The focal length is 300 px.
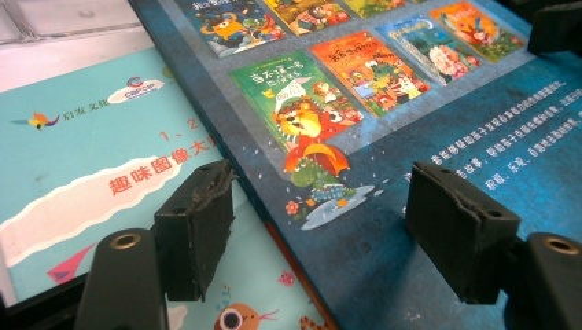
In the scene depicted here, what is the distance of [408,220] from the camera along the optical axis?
0.325 feet

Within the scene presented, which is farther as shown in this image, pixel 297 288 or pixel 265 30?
pixel 265 30

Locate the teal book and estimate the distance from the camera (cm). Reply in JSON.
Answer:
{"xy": [83, 158], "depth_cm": 13.7}

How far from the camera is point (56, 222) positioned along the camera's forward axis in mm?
119

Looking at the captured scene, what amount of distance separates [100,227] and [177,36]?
0.112 m

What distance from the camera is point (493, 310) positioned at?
0.295 ft

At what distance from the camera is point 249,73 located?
161 mm

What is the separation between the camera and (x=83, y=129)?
0.473 ft

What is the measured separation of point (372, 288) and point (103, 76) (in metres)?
0.174

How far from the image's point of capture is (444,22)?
0.687 feet

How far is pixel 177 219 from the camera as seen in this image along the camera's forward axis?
70 mm

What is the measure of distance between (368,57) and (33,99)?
0.179 metres

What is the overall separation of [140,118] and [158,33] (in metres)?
0.054

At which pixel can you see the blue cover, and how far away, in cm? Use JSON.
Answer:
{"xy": [412, 103], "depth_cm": 16.2}

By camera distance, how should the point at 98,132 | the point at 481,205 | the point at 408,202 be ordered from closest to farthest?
the point at 481,205 → the point at 408,202 → the point at 98,132

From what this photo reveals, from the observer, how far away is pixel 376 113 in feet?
0.502

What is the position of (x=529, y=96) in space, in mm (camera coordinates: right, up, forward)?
(142, 41, 176)

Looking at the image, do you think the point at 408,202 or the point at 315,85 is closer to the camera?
the point at 408,202

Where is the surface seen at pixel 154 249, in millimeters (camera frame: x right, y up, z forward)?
(-30, -18, 65)
